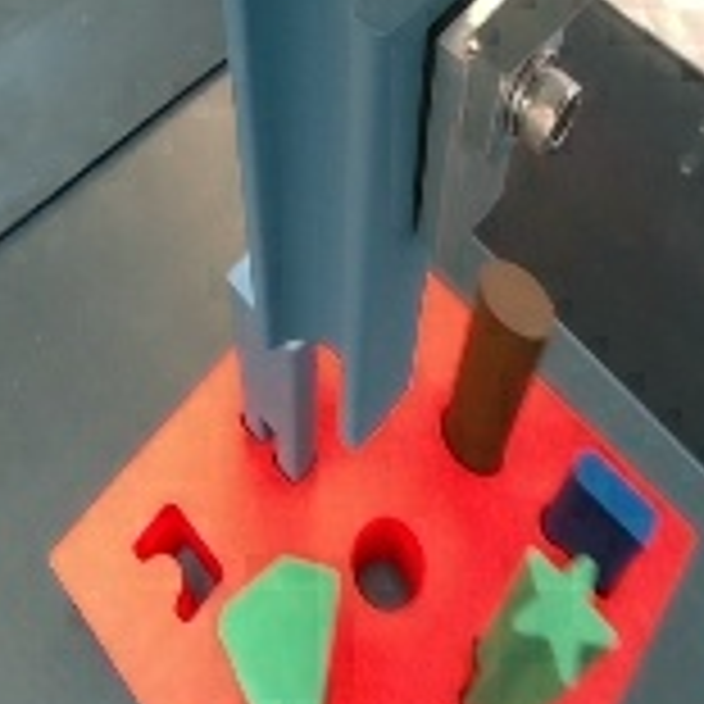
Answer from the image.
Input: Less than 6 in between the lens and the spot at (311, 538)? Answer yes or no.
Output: no
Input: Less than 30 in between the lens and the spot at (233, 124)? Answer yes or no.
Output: yes
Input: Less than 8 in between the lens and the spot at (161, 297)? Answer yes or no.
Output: no
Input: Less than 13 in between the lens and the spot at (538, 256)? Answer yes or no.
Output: no
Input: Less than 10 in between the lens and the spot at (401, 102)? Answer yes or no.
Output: yes
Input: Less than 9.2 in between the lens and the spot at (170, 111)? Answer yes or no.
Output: no
